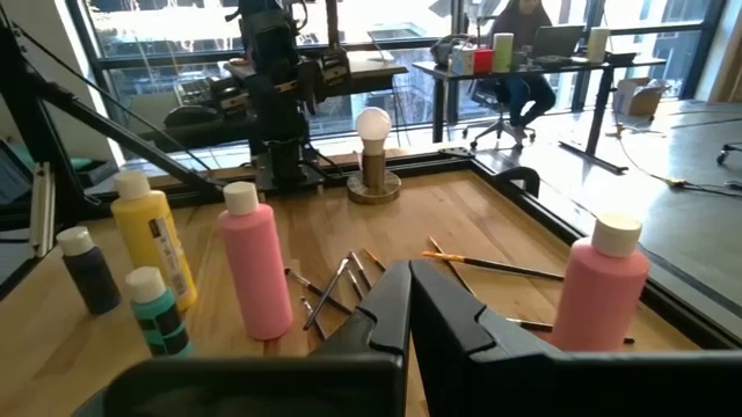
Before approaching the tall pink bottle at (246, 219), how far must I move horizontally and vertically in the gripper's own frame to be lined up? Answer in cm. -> 12.6 cm left, 6.8 cm down
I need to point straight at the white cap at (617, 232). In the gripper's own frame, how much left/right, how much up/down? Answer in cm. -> 14.5 cm right, 4.5 cm down
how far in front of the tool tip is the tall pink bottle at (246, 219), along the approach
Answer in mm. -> 207 mm
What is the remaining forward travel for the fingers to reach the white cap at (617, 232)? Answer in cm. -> 12.8 cm
